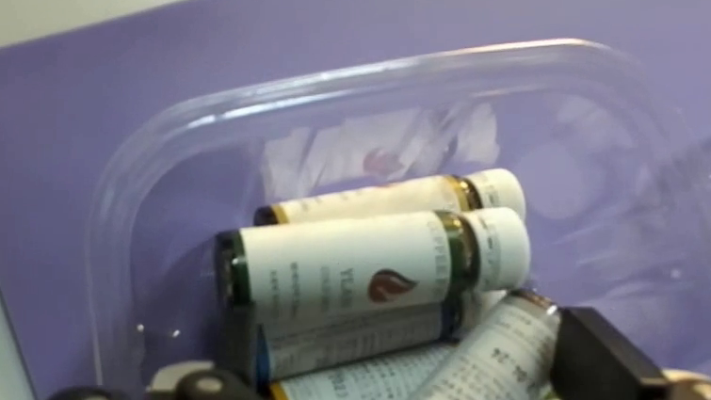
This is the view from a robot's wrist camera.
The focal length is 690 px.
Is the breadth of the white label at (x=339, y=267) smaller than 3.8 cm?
yes

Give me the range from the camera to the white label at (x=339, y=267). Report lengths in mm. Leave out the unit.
161

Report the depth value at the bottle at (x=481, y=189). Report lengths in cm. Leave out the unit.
18.5

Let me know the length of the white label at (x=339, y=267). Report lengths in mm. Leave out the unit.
49

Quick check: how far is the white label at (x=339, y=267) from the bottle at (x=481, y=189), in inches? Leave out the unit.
2.0

